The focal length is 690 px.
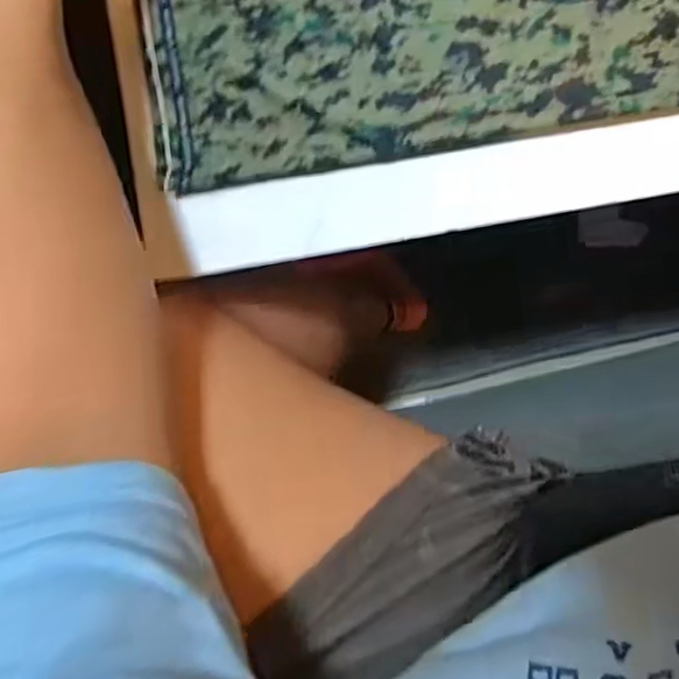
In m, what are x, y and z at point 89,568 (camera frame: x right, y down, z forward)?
(-0.080, 0.072, 0.287)

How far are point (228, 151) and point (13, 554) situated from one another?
0.224 m

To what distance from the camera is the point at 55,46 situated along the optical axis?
1.074ft

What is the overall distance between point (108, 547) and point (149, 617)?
0.106 feet

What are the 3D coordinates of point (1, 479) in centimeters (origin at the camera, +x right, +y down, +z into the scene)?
(-11.8, 4.4, 30.5)

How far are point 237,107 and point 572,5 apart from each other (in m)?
0.209

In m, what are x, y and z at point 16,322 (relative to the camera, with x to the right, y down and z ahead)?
(-0.129, -0.014, 0.327)

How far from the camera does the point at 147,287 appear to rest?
0.362m

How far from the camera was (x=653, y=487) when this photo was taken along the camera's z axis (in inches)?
15.63

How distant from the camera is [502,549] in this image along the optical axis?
40.0cm

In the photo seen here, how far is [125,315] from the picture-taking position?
1.170 ft

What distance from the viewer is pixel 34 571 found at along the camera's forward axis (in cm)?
28.5

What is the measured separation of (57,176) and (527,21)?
255 mm

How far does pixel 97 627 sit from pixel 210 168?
23.7 centimetres

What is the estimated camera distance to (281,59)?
15.52 inches

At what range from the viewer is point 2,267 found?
1.055ft

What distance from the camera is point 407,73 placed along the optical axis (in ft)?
1.246
